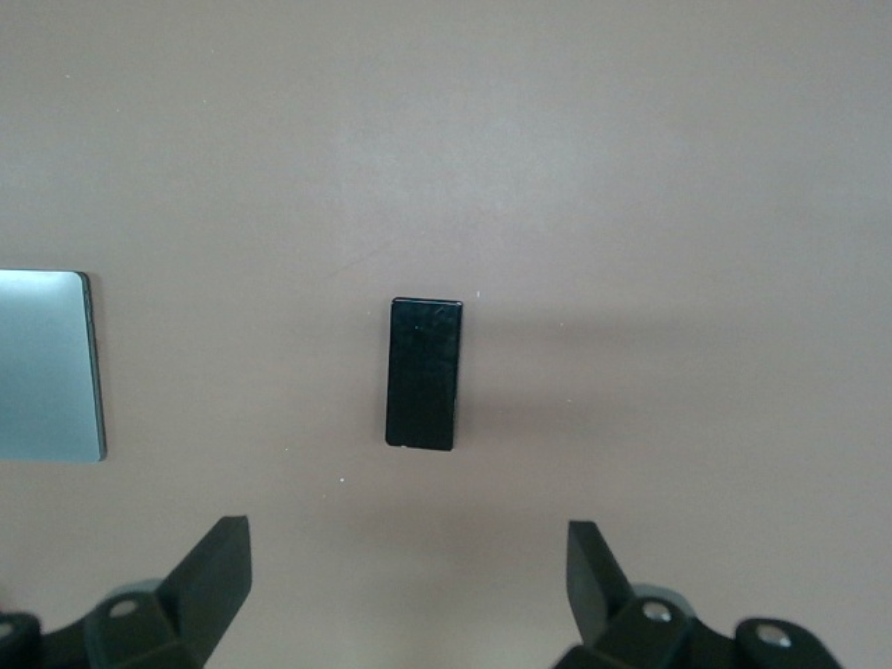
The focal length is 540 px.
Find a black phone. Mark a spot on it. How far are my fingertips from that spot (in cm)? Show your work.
Where the fingertips would meet: pixel (414, 533), depth ≈ 16.4 cm
Black phone: pixel (425, 326), depth ≈ 54.5 cm
Forward = object depth − fingertip depth = 54.5 − 16.4 = 38.1 cm
Right of the fingertips ≈ -1.3 cm
Down from the fingertips ≈ -7.0 cm
Total distance = √(forward² + right² + down²) = √(38.1² + (-1.3)² + (-7.0)²) = 38.8 cm
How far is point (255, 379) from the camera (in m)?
0.576
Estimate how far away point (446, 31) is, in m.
0.503
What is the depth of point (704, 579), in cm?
58.7
